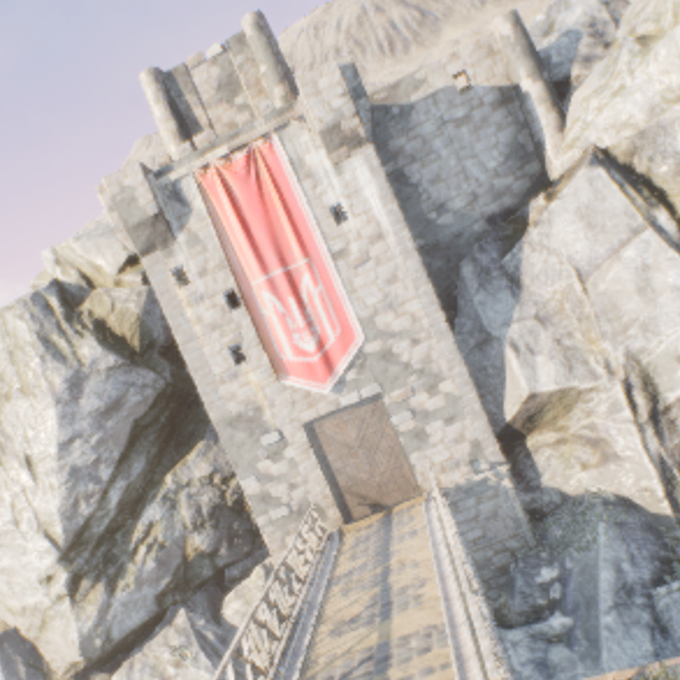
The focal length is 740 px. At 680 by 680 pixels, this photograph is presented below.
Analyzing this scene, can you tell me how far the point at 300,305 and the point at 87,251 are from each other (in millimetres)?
10833

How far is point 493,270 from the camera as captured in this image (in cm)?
2842

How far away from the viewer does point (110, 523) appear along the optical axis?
26.8 metres

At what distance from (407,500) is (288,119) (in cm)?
1380

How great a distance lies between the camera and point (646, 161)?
26.3 meters

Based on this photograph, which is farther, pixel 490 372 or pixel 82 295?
pixel 82 295

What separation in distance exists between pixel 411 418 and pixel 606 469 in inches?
257

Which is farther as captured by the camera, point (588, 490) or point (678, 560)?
point (588, 490)

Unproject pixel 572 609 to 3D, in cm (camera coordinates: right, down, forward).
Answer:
(715, 843, 2263)

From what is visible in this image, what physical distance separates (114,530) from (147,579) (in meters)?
2.24

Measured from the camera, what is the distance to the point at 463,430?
26.1m

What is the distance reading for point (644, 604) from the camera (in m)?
21.2

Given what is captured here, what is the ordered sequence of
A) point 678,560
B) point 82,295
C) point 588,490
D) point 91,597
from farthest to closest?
1. point 82,295
2. point 91,597
3. point 588,490
4. point 678,560

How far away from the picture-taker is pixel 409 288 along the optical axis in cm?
2636

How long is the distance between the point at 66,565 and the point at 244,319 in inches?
445

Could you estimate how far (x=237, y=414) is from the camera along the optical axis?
1048 inches

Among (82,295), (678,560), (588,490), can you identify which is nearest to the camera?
(678,560)

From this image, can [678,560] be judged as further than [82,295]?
No

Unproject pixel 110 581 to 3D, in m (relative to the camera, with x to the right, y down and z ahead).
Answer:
(-8.75, 9.16, 26.55)

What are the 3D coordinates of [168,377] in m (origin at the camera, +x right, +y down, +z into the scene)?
(-6.71, 1.54, 28.38)

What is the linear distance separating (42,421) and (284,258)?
1098 centimetres

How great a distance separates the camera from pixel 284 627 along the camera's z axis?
1579cm

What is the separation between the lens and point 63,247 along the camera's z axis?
32.0 metres
